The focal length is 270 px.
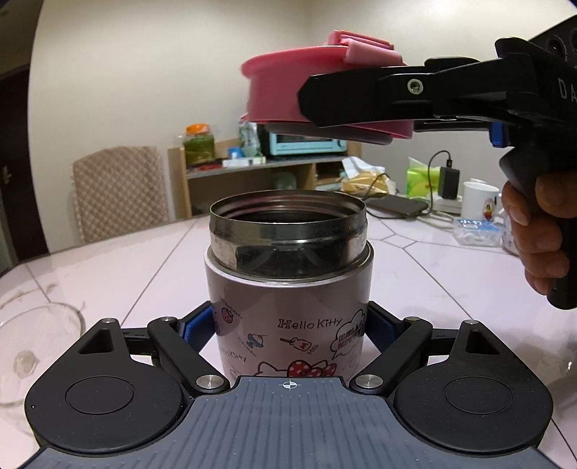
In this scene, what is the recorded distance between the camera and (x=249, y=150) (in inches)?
47.97

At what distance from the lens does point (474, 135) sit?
791 millimetres

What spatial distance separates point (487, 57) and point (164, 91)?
4.612 feet

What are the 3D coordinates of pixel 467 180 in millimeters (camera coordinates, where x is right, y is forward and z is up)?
(694, 869, 224)

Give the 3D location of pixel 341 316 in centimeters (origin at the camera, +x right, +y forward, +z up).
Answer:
(2.0, 10.0, -3.0)

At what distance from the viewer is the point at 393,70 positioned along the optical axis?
0.067m

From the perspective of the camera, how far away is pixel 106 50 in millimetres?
821

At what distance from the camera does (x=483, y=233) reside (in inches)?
14.64

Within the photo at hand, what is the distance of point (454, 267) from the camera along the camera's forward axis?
0.325 m

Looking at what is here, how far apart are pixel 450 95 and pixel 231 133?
1372 mm

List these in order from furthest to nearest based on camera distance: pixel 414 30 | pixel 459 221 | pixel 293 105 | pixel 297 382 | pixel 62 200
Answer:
pixel 62 200 → pixel 414 30 → pixel 459 221 → pixel 293 105 → pixel 297 382

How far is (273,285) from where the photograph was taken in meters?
0.091

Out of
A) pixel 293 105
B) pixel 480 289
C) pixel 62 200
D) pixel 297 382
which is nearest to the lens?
pixel 297 382

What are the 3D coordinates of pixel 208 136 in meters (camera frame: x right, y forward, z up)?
(-0.367, 1.126, 0.459)

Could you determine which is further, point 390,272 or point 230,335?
point 390,272

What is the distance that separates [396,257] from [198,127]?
1058 millimetres

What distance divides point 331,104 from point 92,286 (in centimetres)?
38.0

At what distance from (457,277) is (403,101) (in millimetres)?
309

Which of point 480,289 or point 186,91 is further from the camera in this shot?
point 186,91

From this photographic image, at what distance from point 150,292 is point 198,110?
1.153 m

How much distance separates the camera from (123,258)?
38.6 centimetres

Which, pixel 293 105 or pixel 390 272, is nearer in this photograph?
pixel 293 105

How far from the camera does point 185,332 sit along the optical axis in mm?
98
